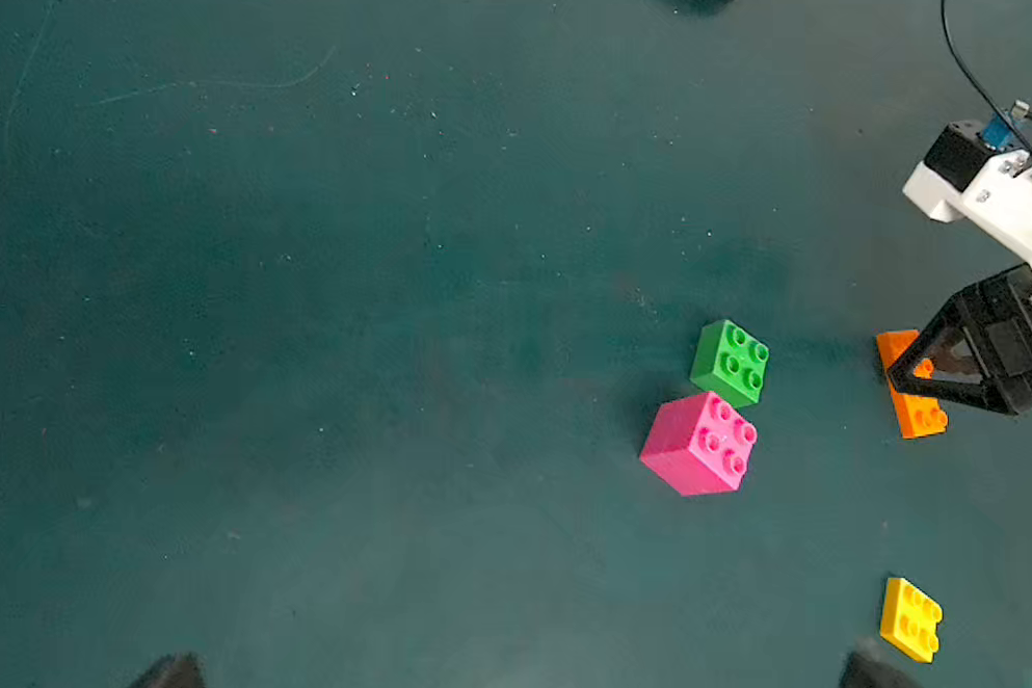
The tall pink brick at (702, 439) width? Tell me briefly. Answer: Best guess: 45 millimetres.
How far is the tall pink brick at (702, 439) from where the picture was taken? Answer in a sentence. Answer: It's 310 millimetres away.
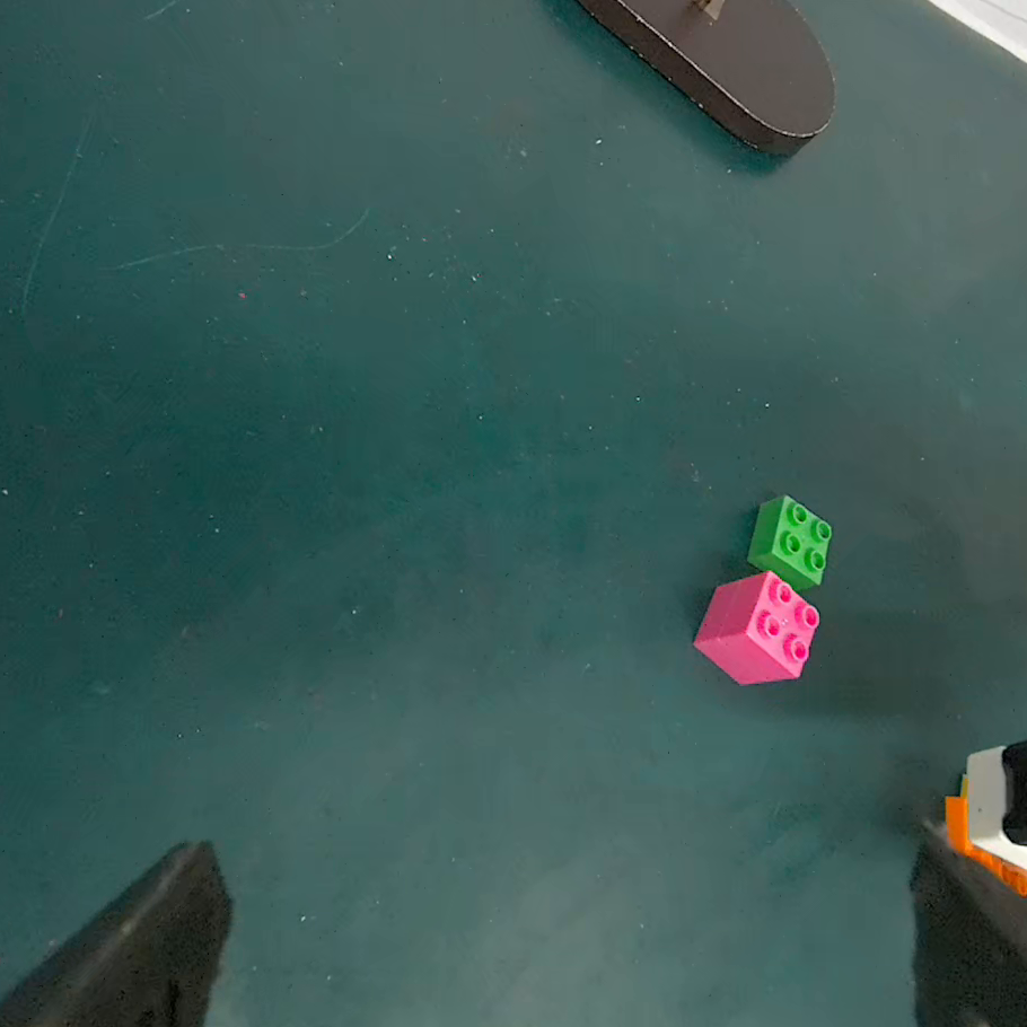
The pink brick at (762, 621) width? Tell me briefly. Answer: Best guess: 45 millimetres.
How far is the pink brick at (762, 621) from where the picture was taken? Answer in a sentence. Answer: It's 315 millimetres away.
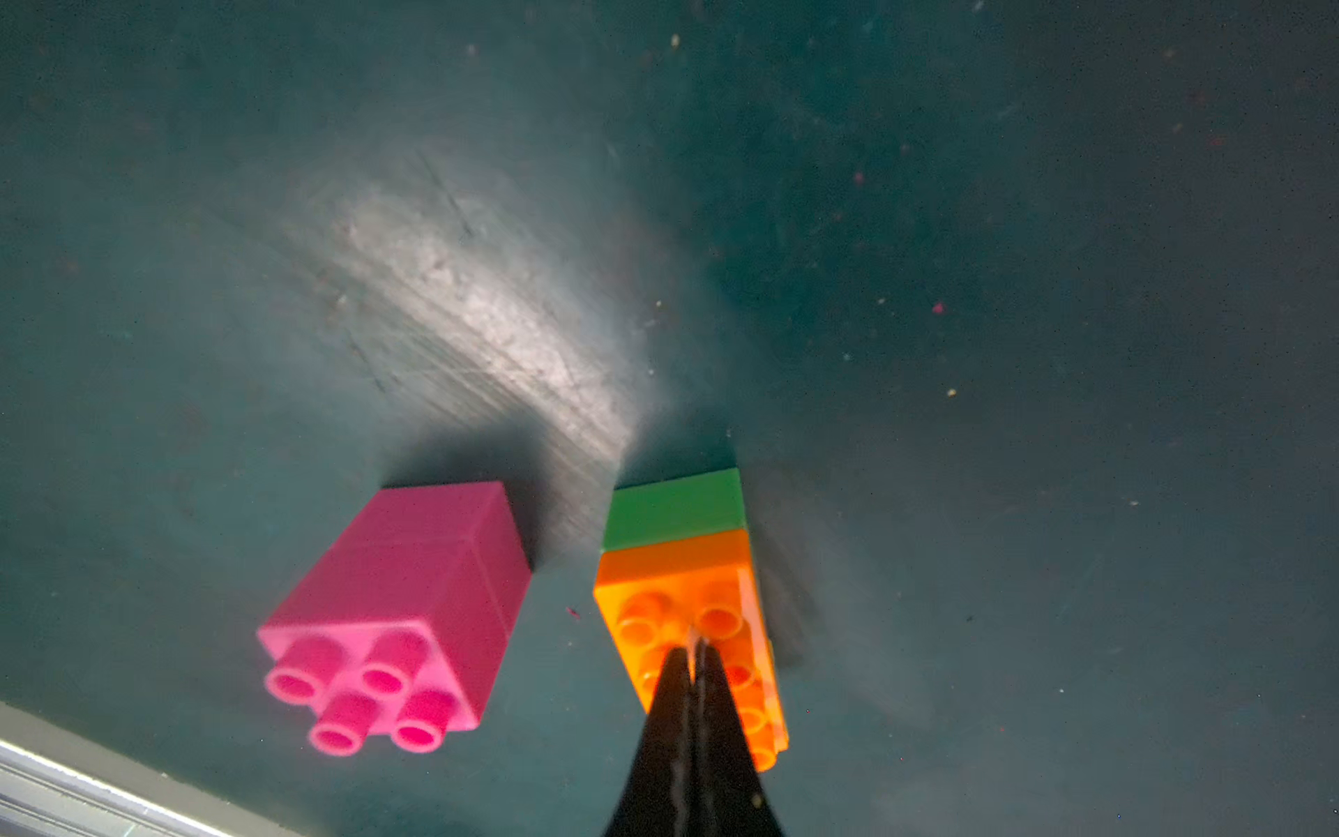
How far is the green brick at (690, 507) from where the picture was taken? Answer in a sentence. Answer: It's 105 millimetres away.
